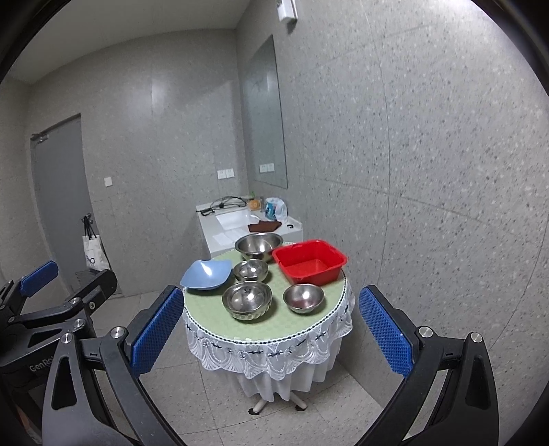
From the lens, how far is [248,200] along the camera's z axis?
2179mm

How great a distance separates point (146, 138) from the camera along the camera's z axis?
1.742 metres

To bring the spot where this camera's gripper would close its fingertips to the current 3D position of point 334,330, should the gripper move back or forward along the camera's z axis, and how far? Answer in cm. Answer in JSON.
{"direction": "forward", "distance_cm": 41.5}

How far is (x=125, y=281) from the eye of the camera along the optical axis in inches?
78.37

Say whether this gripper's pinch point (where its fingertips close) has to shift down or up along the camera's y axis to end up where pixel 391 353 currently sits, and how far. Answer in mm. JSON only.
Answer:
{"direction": "down", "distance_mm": 21}

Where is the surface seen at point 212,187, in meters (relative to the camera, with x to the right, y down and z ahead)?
(-0.609, -0.427, 2.156)

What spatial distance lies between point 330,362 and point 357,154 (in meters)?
0.811

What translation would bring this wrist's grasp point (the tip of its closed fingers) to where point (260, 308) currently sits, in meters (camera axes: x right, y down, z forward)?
(-0.026, 0.179, 0.398)

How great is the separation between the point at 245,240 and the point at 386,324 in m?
0.875

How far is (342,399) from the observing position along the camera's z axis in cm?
88.3

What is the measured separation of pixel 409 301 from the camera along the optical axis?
0.630 meters

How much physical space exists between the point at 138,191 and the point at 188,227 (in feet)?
2.233

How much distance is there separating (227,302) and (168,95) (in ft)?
7.102

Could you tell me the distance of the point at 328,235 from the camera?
1075 mm

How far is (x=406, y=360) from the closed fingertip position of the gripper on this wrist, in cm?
9.0

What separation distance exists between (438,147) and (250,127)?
172.2 cm

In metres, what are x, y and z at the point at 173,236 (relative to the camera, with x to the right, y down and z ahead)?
(-1.038, 0.096, 2.118)

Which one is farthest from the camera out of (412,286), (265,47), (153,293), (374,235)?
(153,293)

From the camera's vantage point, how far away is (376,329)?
90 mm

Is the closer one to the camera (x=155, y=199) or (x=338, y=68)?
(x=338, y=68)

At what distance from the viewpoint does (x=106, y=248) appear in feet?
5.975

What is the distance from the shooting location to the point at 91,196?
5.359 ft

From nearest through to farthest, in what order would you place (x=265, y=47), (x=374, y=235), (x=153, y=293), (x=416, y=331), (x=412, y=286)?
(x=416, y=331), (x=412, y=286), (x=374, y=235), (x=265, y=47), (x=153, y=293)

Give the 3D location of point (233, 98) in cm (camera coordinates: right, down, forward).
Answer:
(-39.4, -140.6, 196.9)

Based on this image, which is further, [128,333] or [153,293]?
[153,293]

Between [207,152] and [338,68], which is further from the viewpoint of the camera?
[207,152]

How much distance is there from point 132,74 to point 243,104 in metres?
1.332
